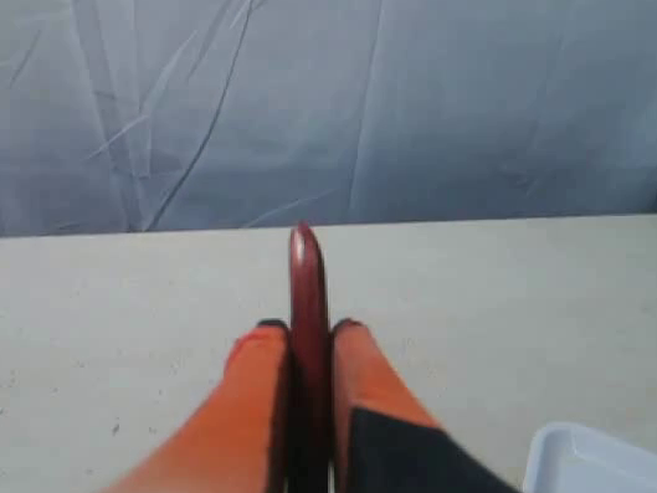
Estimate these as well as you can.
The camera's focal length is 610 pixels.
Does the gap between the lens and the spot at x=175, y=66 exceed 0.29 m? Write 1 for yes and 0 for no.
1
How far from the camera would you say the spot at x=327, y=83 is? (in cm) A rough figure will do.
67 cm
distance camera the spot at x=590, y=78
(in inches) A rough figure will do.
30 in
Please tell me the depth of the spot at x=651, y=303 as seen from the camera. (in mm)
584 mm
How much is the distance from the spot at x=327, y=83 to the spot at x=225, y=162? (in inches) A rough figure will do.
6 in
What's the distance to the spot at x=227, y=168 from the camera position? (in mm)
687 mm
